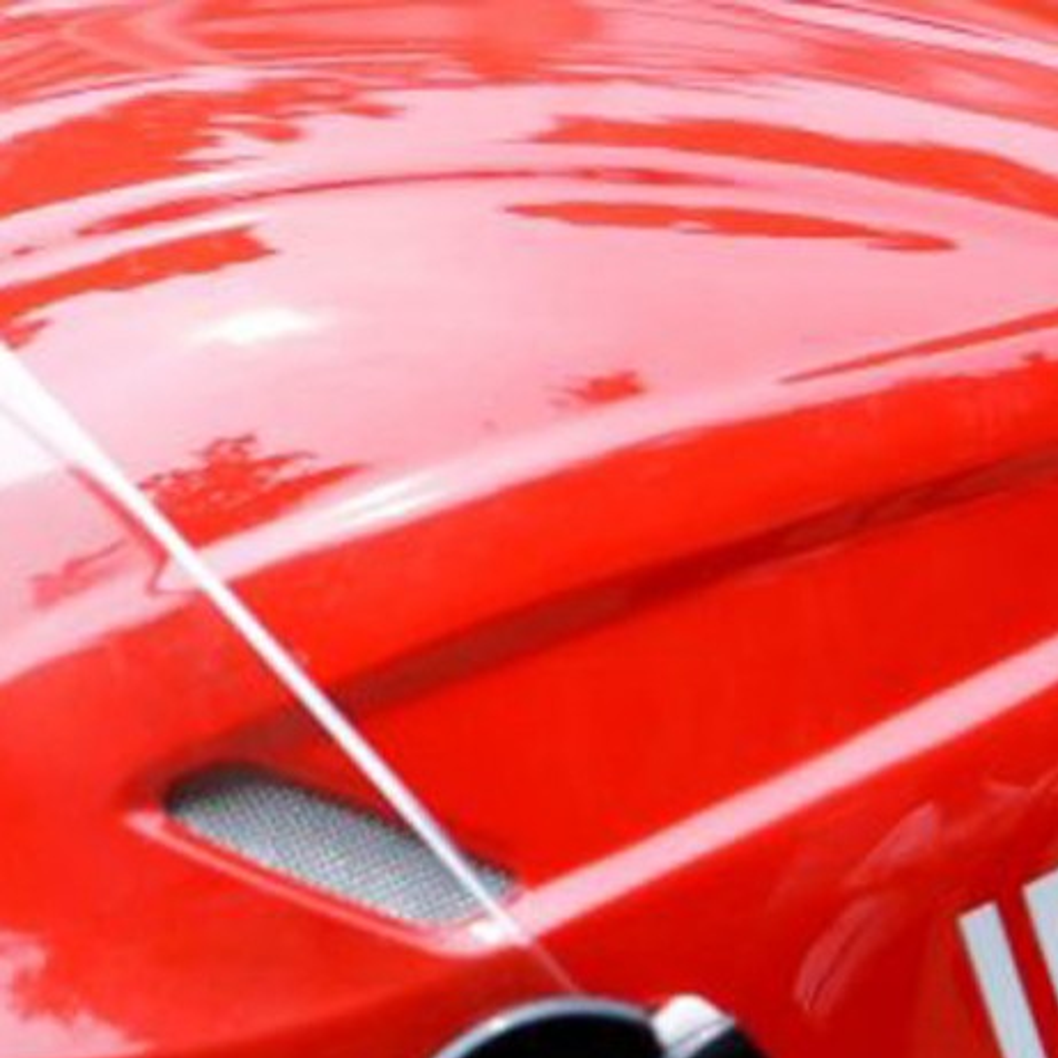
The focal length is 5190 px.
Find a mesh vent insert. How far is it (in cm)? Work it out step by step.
Position in the image: (327, 845)
Edge pixels: (175, 786), (506, 896)
Apparent size = √((506 − 175)² + (896 − 786)²) = 349 px
Real size ≈ 4.3 cm
Distance from the camera = focal length × real size ÷ apparent size = 5190 × 4.3 ÷ 349 = 63.9 cm
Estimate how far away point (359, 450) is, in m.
0.66
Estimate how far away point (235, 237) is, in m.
0.68
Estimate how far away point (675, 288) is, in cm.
68.6
